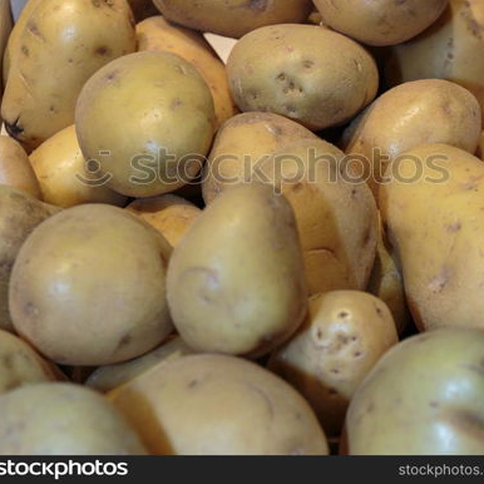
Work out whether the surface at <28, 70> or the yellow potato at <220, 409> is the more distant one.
surface at <28, 70>
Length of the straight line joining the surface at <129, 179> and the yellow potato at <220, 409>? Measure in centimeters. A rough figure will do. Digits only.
16
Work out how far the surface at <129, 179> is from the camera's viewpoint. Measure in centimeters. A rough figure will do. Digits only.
68
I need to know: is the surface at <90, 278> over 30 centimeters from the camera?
yes
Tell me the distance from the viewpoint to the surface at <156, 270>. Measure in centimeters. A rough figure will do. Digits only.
60
